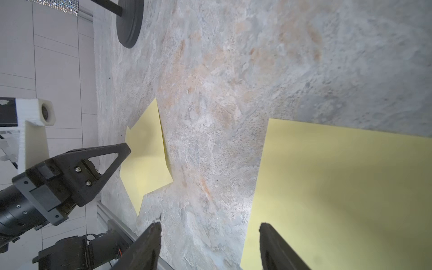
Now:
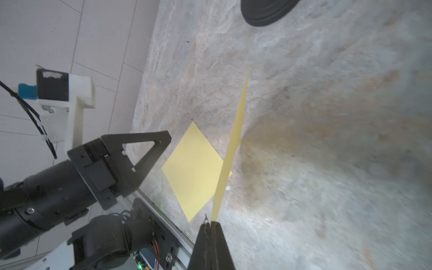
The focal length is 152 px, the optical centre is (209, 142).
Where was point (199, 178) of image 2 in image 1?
[131, 180]
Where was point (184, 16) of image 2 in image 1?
[104, 60]
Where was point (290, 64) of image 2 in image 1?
[148, 64]
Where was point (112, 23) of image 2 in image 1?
[62, 88]
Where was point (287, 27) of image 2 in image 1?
[142, 39]
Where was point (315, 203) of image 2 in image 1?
[176, 160]
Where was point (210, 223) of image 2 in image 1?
on the gripper
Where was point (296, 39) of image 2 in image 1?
[146, 45]
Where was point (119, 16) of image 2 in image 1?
[67, 80]
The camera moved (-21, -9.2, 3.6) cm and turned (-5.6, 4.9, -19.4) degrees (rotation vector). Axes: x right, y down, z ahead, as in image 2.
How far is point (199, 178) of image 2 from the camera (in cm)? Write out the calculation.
Same point in image 1: (131, 180)
Lens distortion: small
Corrected for the turn = (131, 180) rotated by (5.6, -4.9, 19.4) degrees = (109, 135)
Disparity in x = 109 - 199 = -90 px
Pixels from centre = 109 - 209 = -100 px
Depth = (focal length × move right - pixels from centre × move ahead) / disparity = (152 × (-21) - (-100) × 3.6) / (-90) = (-3192 - (-360)) / (-90) = -2832 / (-90) = 31.5 cm
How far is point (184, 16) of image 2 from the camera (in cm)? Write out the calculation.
Same point in image 1: (104, 60)
Lens distortion: small, but non-square pixels can throw off triangulation
Depth by eye ≈ 41.5 cm
